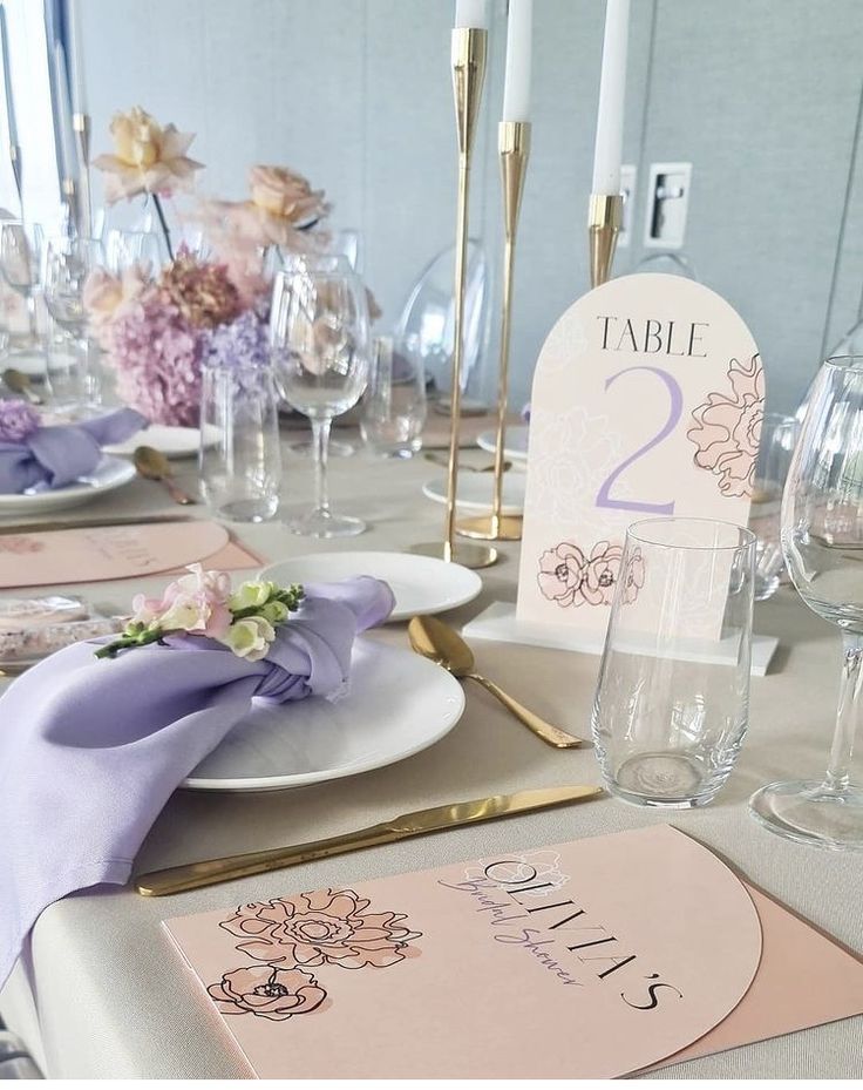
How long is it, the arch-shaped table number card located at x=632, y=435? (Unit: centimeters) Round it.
21
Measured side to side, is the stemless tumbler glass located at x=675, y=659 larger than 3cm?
Yes.
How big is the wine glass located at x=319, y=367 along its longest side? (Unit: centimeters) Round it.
18
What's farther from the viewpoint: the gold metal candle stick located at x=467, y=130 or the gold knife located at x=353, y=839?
gold metal candle stick
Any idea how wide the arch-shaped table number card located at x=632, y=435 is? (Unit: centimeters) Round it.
13
